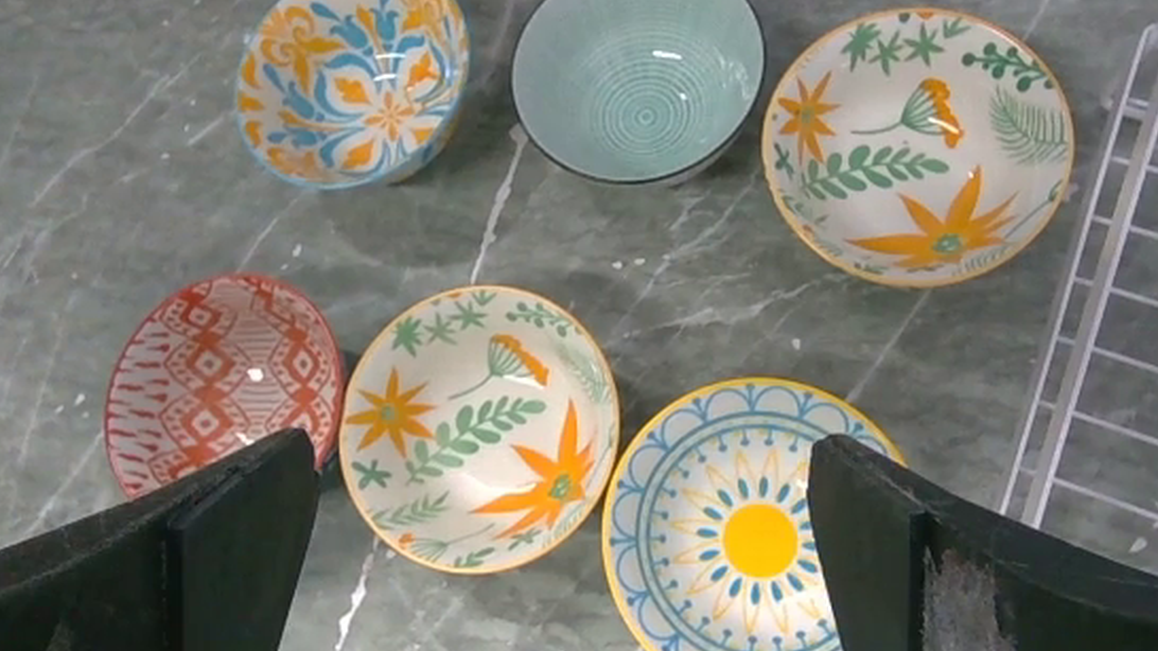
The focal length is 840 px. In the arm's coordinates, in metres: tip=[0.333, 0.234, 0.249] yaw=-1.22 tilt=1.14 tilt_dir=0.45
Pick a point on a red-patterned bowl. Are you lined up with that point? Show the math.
Red-patterned bowl: at (234, 363)
Going straight down, the gripper lands at: (691, 507)
Error right in the image: about -0.227 m
Error up in the image: about 0.071 m
Image right, in the arm's axes = (cos(yaw), sin(yaw)) = (cos(-1.22), sin(-1.22)) = (0.344, -0.939)
Image up, in the arm's axes = (-sin(yaw), cos(yaw)) = (0.939, 0.344)
Move = error right * image right + error up * image up = -0.227 * (0.344, -0.939) + 0.071 * (0.939, 0.344) = (-0.011, 0.238) m
New position = tip + move = (0.333, 0.234) + (-0.011, 0.238) = (0.322, 0.472) m
Distance to move = sqrt((-0.011)^2 + 0.238^2) = 0.238 m
Lined up (within 0.02 m)? 0.238 >= 0.02, so no
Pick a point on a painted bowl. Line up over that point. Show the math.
Painted bowl: at (919, 141)
Going straight down, the gripper lands at: (691, 507)
Error right in the image: about 0.109 m
Error up in the image: about 0.166 m
Image right, in the arm's axes = (cos(yaw), sin(yaw)) = (cos(-1.22), sin(-1.22)) = (0.344, -0.939)
Image up, in the arm's axes = (-sin(yaw), cos(yaw)) = (0.939, 0.344)
Move = error right * image right + error up * image up = 0.109 * (0.344, -0.939) + 0.166 * (0.939, 0.344) = (0.193, -0.045) m
New position = tip + move = (0.333, 0.234) + (0.193, -0.045) = (0.526, 0.189) m
Distance to move = sqrt(0.193^2 + (-0.045)^2) = 0.198 m
Lined up to begin with (within 0.02 m)? 0.198 >= 0.02, so no
